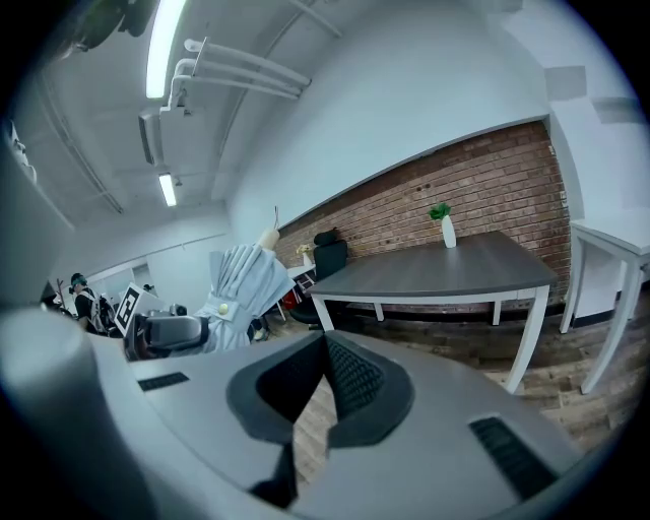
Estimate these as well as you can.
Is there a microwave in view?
No

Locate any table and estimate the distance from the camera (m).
(447, 269), 0.589 m

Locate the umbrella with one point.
(239, 284)

